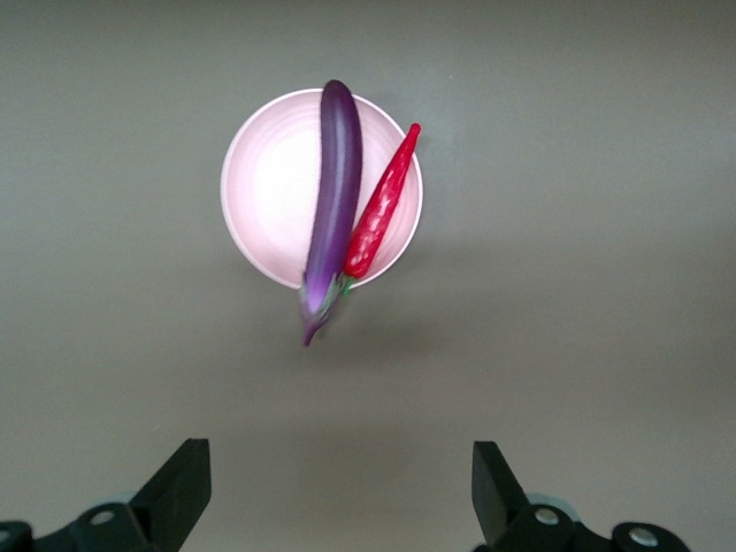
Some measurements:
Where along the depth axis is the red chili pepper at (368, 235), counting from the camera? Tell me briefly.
I'd say 43.8cm.
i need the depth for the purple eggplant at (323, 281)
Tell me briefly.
That's 42.5cm.
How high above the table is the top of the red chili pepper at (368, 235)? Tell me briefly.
It reaches 4.2cm.
